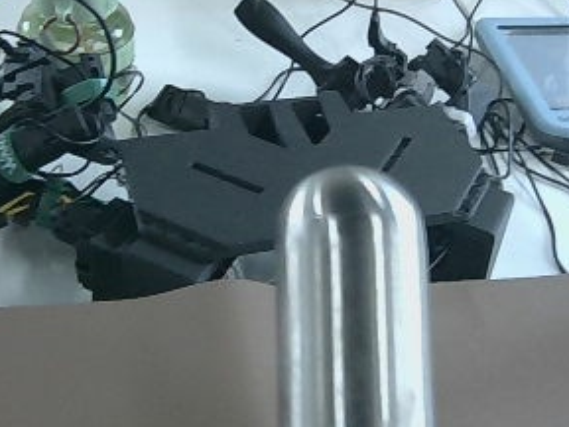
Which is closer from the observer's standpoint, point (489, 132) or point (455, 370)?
point (455, 370)

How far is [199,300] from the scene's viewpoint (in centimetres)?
50.5

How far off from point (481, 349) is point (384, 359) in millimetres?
406

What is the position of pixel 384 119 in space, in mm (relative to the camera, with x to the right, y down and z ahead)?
(68, -64, 618)

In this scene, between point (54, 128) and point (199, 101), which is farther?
point (199, 101)

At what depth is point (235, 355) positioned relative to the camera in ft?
1.580

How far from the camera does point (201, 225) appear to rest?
1.709 feet

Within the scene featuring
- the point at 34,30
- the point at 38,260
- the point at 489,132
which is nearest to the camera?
the point at 38,260

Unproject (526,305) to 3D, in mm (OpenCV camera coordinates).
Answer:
(138, 52, 523)

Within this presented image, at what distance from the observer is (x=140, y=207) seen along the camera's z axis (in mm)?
527

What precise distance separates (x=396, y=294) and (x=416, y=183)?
458mm

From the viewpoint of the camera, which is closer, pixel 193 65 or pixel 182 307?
pixel 182 307

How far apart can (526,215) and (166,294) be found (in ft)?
1.082

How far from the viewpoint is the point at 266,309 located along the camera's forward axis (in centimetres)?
50.4

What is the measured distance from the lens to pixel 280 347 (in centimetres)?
11.6

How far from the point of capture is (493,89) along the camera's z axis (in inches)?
33.31

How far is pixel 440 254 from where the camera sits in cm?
56.5

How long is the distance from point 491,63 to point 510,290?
1.247ft

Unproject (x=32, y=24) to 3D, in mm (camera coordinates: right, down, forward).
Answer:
(-200, -150, 721)

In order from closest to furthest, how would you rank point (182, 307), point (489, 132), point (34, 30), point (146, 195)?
1. point (182, 307)
2. point (146, 195)
3. point (34, 30)
4. point (489, 132)

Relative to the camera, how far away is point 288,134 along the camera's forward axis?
592 mm

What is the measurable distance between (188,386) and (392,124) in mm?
239

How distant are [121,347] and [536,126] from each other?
44.5 cm
